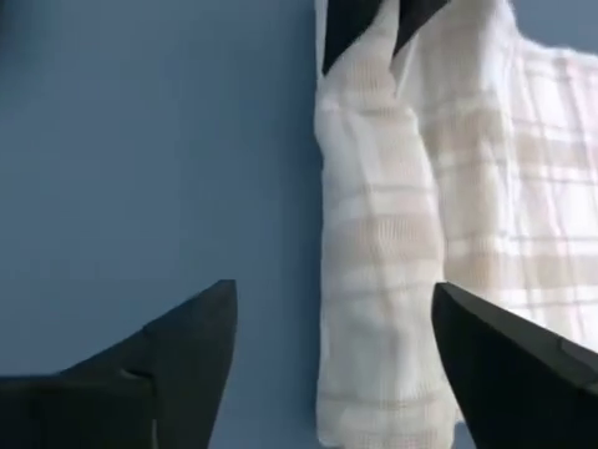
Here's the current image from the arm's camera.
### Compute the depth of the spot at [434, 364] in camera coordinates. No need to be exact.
about 165 mm

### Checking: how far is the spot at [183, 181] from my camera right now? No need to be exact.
about 182 mm

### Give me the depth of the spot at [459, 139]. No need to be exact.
about 235 mm

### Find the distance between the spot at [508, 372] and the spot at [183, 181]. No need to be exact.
about 149 mm

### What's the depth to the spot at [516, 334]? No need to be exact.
about 75 mm

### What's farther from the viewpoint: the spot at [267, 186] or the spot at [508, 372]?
the spot at [267, 186]

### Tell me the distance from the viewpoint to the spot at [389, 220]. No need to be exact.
about 171 mm

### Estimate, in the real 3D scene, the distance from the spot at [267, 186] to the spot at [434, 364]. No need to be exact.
about 108 mm

